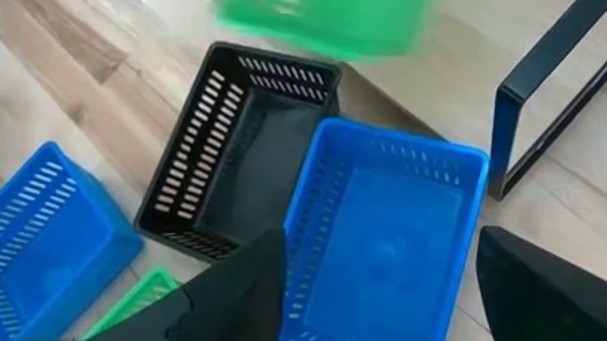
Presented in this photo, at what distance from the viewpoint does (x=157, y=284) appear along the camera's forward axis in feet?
1.198

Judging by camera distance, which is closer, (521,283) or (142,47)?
(521,283)

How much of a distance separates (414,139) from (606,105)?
14.3cm

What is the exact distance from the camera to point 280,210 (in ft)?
1.256

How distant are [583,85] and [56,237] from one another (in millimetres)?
438

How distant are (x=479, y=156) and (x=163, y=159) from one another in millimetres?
225

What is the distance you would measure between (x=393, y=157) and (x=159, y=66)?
0.252 meters

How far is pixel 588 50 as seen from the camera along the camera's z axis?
294 mm

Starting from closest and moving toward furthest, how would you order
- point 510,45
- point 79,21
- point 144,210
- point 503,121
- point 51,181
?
point 503,121
point 510,45
point 144,210
point 51,181
point 79,21

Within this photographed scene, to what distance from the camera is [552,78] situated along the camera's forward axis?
29.7 cm

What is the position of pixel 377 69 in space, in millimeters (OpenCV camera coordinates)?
(53, -71, 340)

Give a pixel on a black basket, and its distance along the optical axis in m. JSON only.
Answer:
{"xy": [247, 150], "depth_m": 0.410}

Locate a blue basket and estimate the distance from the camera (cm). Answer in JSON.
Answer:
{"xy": [377, 253], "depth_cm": 34.6}

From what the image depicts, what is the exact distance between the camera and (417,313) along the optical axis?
324 millimetres

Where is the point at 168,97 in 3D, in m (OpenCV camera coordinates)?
(-0.122, -0.066, 0.452)

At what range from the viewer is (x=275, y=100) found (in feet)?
1.360

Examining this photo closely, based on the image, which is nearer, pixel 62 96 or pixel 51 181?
pixel 51 181

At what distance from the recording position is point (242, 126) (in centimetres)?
41.9

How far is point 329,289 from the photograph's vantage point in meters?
0.350
